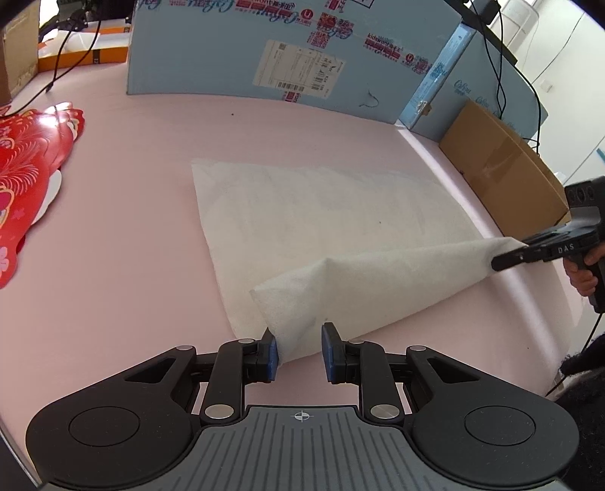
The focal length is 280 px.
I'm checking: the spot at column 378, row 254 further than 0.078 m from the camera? Yep
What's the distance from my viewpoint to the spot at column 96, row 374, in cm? ~11.9 cm
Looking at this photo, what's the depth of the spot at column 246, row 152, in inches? ~10.8 in
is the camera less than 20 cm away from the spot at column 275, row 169 Nope
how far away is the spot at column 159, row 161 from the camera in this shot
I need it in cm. ~22.6 cm
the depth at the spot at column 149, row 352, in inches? ~5.5 in
